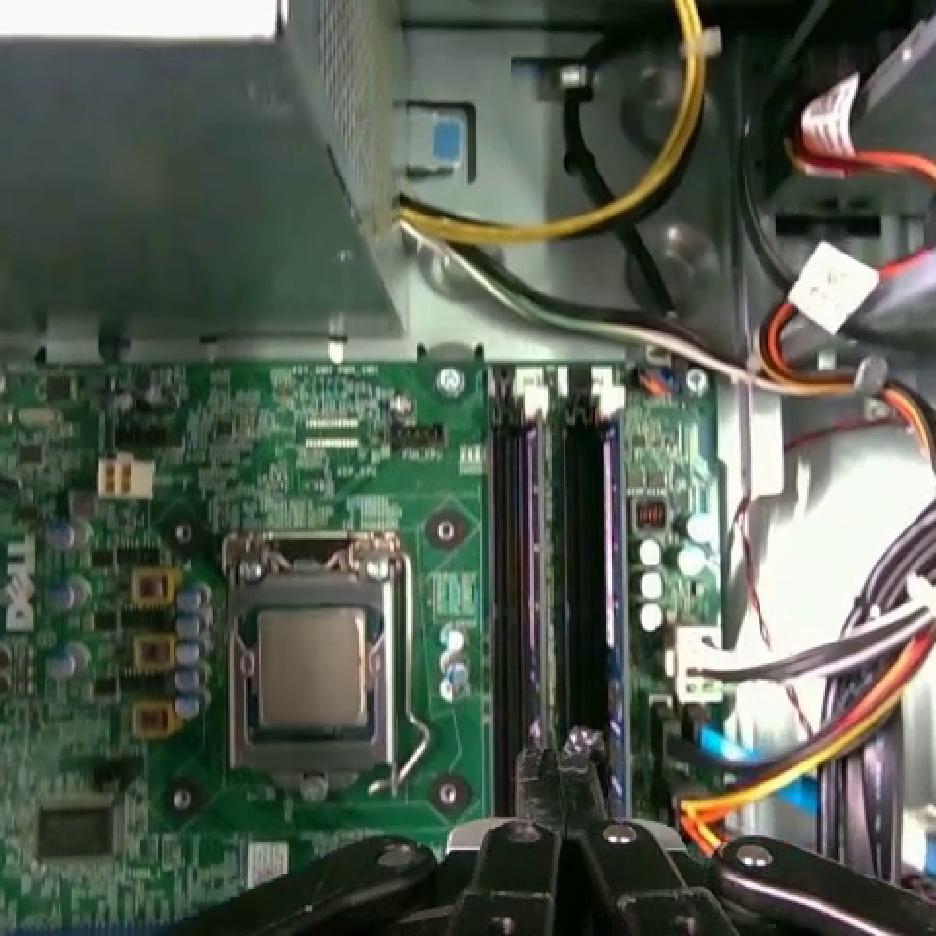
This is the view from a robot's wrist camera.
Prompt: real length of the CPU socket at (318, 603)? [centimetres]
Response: 6.6 cm

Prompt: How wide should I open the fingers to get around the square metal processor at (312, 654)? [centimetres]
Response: 3.0 cm

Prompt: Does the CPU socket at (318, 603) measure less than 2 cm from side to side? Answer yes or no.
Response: no

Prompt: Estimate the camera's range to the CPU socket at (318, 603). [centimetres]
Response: 21.8 cm

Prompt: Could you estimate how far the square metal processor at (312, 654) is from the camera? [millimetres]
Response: 216 mm

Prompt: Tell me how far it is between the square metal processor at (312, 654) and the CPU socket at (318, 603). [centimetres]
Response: 1.4 cm

